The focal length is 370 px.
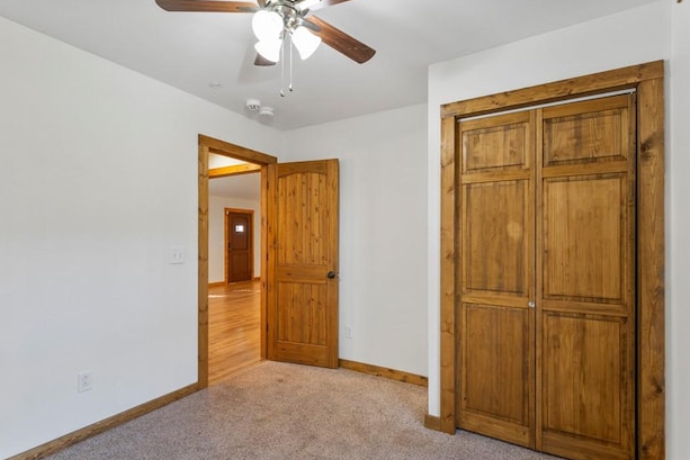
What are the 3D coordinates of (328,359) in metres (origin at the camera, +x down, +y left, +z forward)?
(1.27, 0.17, 3.65)

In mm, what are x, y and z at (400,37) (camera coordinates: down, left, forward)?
(-1151, -330, 2213)

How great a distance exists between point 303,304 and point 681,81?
3.22m

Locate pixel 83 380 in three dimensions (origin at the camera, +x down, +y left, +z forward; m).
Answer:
(0.96, 1.67, 2.38)

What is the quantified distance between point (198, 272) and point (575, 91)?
2.97 m

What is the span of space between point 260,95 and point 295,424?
100 inches

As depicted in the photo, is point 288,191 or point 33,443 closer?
point 33,443

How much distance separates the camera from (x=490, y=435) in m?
2.38

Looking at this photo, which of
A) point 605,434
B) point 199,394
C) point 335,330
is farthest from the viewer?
point 335,330

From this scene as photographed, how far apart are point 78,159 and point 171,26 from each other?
1043mm

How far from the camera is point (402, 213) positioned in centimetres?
339

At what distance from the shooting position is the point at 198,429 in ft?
8.25

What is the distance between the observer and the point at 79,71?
237 cm

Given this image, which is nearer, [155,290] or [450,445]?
[450,445]

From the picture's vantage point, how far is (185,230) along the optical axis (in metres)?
3.02

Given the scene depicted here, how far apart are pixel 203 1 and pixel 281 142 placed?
2654 mm

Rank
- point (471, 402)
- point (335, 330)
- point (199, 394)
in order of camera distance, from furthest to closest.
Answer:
point (335, 330), point (199, 394), point (471, 402)

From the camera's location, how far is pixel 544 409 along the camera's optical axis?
2218 mm

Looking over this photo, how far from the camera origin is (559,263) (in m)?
2.18

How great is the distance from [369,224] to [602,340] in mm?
2036

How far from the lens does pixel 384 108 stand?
3.44 meters

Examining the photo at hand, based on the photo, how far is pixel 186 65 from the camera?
2.57 m

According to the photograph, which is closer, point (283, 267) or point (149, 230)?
point (149, 230)
